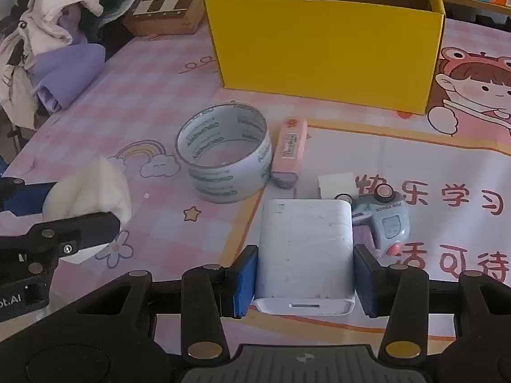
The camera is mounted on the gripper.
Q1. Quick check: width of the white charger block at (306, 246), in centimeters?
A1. Just about 3.6 centimeters.

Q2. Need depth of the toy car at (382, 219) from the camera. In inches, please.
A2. The camera is 8.7 inches from the toy car at (382, 219).

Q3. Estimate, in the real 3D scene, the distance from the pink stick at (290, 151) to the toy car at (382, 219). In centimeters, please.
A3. About 11.1 centimeters.

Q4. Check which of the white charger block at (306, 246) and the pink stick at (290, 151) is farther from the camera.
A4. The pink stick is deeper.

